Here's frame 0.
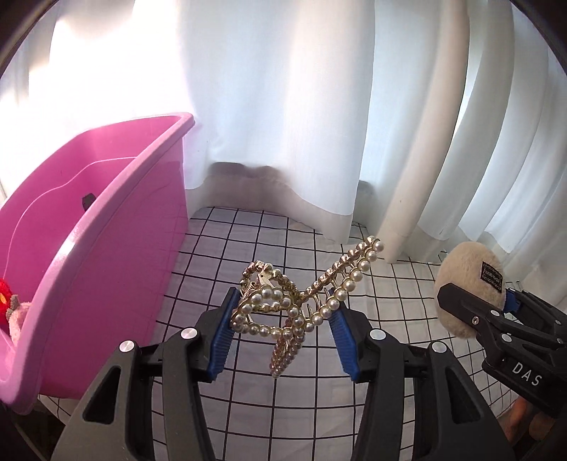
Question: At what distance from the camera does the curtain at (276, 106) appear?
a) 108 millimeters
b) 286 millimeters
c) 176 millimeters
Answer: b

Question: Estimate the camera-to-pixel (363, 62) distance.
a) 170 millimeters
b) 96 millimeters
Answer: a

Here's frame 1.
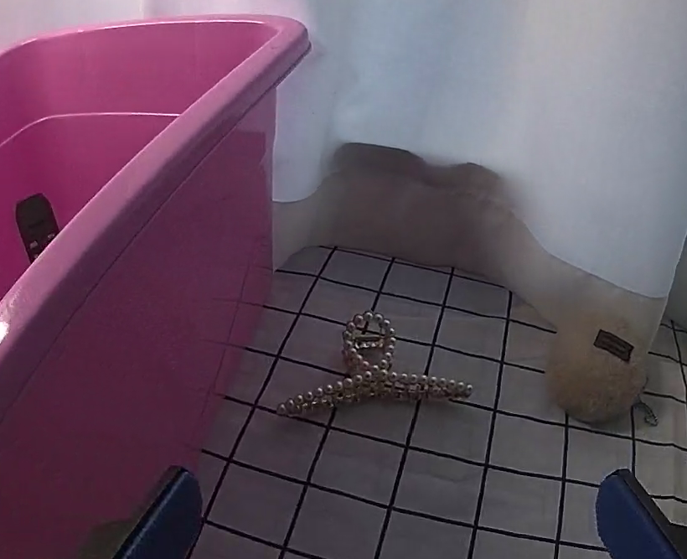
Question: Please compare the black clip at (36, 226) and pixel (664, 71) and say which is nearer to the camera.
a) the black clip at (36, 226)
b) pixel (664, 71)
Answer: b

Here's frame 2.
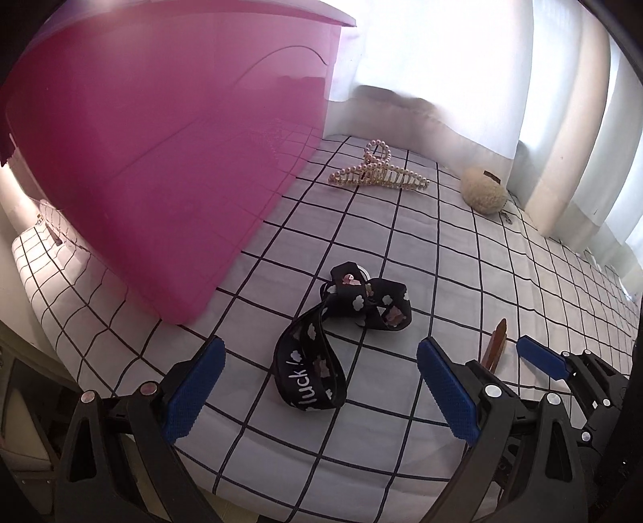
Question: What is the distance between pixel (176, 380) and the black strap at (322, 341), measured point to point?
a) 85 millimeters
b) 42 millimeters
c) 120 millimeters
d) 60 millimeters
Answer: a

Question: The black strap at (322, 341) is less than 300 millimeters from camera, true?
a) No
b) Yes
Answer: b

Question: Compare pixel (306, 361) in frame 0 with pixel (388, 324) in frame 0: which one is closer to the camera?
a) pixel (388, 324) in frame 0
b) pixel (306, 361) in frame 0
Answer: b

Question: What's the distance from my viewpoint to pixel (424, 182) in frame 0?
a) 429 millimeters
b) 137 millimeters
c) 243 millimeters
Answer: c

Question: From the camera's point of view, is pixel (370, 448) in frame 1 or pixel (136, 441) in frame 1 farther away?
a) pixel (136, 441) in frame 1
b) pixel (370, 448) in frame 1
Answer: b

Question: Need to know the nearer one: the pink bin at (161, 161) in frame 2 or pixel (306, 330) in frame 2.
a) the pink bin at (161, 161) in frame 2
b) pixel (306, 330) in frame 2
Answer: a

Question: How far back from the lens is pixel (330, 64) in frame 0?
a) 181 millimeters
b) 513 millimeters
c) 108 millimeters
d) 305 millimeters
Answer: a

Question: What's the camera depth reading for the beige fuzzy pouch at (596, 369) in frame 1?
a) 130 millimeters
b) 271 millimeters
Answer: b

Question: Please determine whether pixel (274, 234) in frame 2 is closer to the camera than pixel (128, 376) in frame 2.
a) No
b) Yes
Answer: a

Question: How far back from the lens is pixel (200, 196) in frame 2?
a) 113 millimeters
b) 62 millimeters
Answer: a

